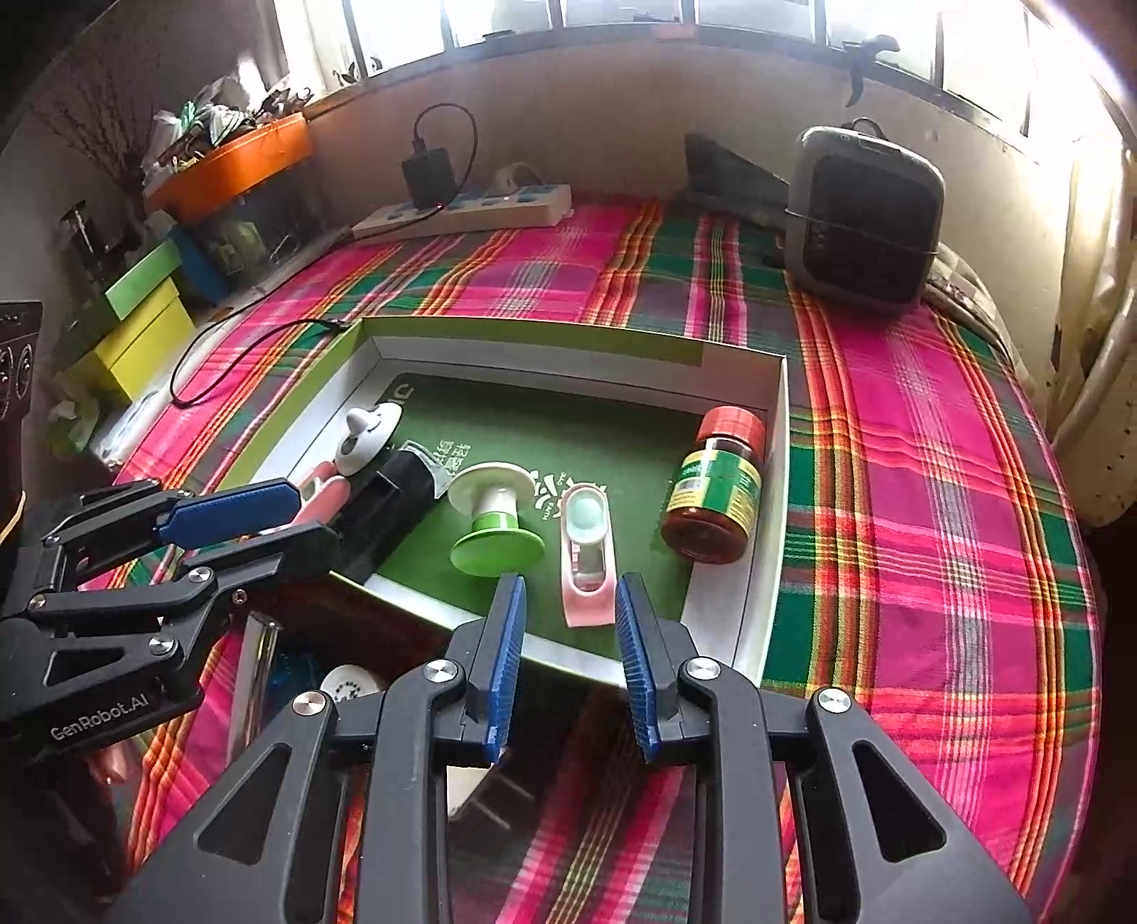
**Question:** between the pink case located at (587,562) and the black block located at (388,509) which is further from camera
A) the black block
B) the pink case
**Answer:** A

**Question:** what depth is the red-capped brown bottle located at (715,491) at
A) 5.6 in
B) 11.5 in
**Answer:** A

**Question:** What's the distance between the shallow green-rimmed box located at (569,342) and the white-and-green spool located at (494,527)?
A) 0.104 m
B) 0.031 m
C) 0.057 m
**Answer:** A

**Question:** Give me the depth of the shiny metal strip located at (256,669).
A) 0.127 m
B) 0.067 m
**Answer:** A

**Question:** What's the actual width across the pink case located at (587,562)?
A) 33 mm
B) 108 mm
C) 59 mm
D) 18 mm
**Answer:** D

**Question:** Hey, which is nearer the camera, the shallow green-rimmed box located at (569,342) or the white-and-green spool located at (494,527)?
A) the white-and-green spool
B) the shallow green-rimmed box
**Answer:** A

